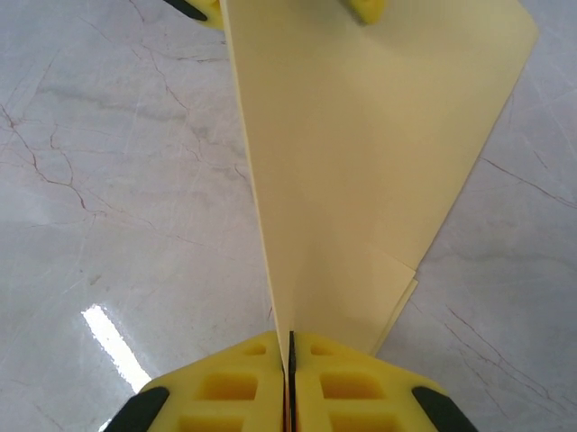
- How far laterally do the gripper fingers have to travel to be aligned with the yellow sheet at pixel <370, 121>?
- 2.7 centimeters right, roughly.
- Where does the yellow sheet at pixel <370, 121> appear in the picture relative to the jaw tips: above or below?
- In the picture, the yellow sheet at pixel <370, 121> is above the jaw tips.
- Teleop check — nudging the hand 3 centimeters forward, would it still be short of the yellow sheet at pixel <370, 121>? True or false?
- true
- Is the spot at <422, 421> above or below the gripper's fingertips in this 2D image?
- In the 2D image, the spot at <422, 421> is below the gripper's fingertips.
